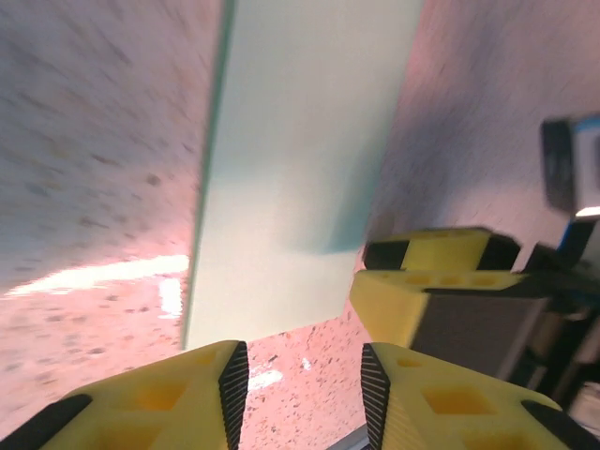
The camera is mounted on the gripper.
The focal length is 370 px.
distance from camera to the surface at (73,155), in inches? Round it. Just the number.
4
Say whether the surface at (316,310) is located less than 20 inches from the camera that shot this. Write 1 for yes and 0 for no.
1
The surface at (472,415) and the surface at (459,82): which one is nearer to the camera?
surface at (472,415)
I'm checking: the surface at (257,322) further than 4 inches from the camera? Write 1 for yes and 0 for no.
1
